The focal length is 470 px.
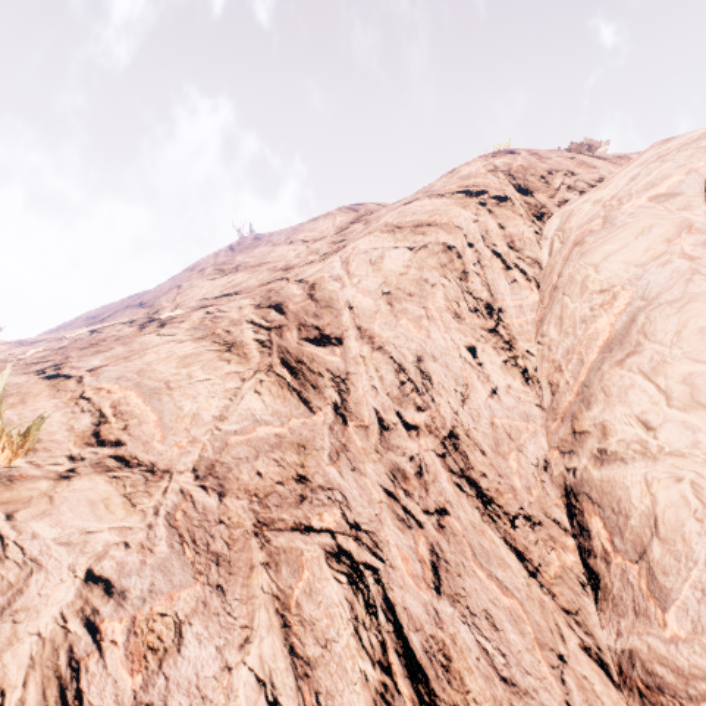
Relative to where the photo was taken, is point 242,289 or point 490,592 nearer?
point 490,592

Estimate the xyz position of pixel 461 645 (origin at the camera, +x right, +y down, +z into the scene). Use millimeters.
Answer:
(380, 992, 1686)

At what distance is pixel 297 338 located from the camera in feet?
10.5

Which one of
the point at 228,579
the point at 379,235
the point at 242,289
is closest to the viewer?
the point at 228,579

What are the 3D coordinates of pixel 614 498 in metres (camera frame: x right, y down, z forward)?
(1.16, 0.64, 2.05)

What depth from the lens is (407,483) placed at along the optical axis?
2294 millimetres

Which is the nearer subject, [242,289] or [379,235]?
[379,235]

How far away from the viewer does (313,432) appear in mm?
2387

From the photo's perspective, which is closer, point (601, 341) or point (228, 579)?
point (228, 579)

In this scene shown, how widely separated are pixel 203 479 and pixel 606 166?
510 cm

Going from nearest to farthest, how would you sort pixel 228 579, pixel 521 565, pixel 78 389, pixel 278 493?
pixel 228 579, pixel 278 493, pixel 521 565, pixel 78 389

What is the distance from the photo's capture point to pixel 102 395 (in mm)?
2393

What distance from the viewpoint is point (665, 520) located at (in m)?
1.76

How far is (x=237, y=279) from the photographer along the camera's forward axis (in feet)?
21.6

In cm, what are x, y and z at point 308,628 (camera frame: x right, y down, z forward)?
(-12, 78, 145)

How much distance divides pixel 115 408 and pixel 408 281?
88.5 inches

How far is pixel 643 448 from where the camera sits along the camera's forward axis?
6.43 feet

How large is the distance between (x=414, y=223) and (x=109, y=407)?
3187 mm

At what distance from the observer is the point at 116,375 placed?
8.64 ft

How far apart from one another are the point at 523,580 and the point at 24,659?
1687 mm

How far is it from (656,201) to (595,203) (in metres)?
0.52

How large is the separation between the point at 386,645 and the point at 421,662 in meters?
0.13

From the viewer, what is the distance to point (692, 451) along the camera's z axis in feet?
5.82
